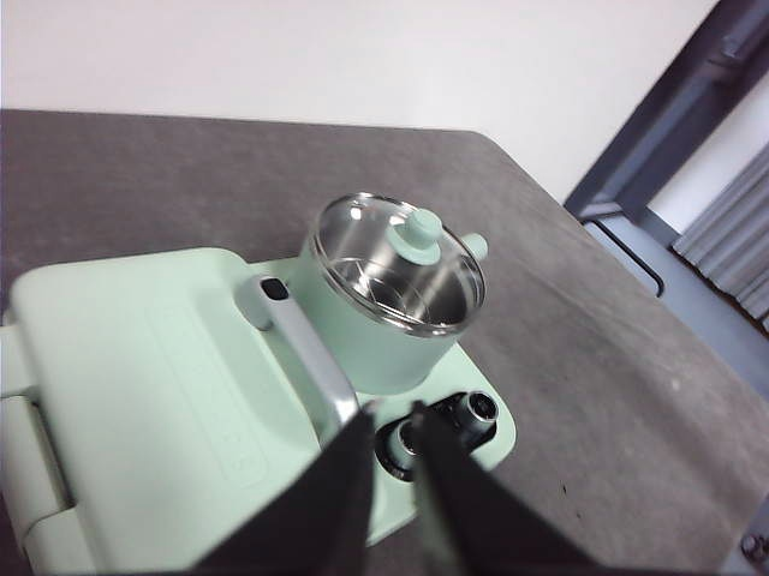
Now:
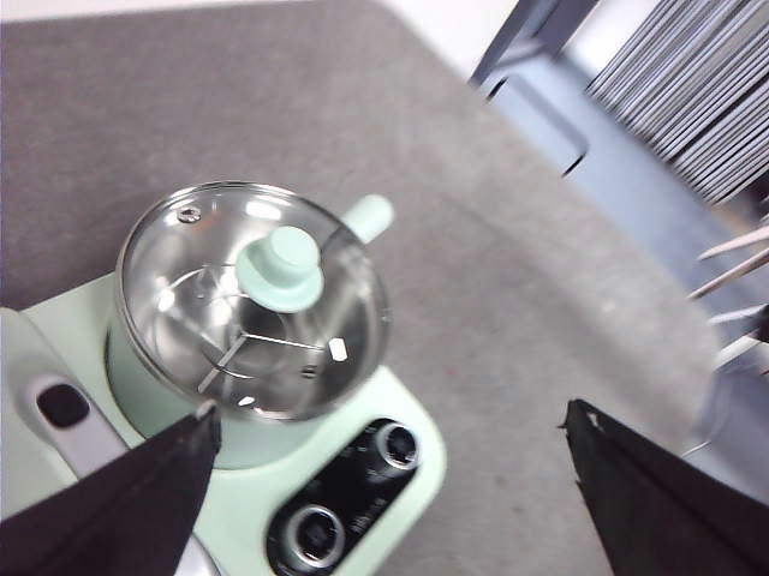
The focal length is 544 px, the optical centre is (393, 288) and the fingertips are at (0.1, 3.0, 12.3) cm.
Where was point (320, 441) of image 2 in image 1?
[420, 392]
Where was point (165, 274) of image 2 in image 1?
[337, 247]
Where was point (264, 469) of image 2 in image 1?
[382, 397]
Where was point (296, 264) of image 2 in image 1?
[429, 228]
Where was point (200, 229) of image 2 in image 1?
[361, 225]
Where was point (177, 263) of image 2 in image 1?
[344, 242]
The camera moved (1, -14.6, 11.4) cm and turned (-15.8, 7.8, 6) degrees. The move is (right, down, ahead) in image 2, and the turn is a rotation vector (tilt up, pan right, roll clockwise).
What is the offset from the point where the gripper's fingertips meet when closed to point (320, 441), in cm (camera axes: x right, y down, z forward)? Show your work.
Same point in image 1: (420, 392)
Lens distortion: small
Corrected for the turn = (420, 392) rotated by (15.8, -7.8, -6) degrees = (348, 241)
Parallax in y = 241 − 441 = -200 px
Pixels from centre = 241 − 288 = -47 px
Depth = (focal length × move down − pixels from centre × move ahead) / parallax = (544 × (-14.6) − (-47) × 11.4) / (-200) = (-7942.4 − (-535.8)) / (-200) = -7406.6 / (-200) = 37.0 cm
Right of the camera = (x − centre x) × depth / focal length = (320 − 393) × 37.0 / 544 = -5.0 cm
Down from the camera = (y − centre y) × depth / focal length = (441 − 288) × 37.0 / 544 = 10.4 cm
From the fingertips = (right, down, depth) − fingertips = (-5.0, 10.4, 37.0) − (0.1, 3.0, 12.3) = (-5.1, 7.4, 24.7) cm
Between the fingers? no
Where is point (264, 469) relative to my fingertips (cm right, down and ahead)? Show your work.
Same point in image 1: (382, 397)
Lens distortion: small
Corrected for the turn = (382, 397) rotated by (15.8, -7.8, -6) degrees = (311, 250)
Parallax in y = 250 − 469 = -219 px
Pixels from centre = 250 − 288 = -38 px
Depth = (focal length × move down − pixels from centre × move ahead) / parallax = (544 × (-14.6) − (-38) × 11.4) / (-219) = (-7942.4 − (-433.2)) / (-219) = -7509.2 / (-219) = 34.3 cm
Right of the camera = (x − centre x) × depth / focal length = (264 − 393) × 34.3 / 544 = -8.1 cm
Down from the camera = (y − centre y) × depth / focal length = (469 − 288) × 34.3 / 544 = 11.4 cm
From the fingertips = (right, down, depth) − fingertips = (-8.1, 11.4, 34.3) − (0.1, 3.0, 12.3) = (-8.2, 8.4, 22.0) cm
Between the fingers? no
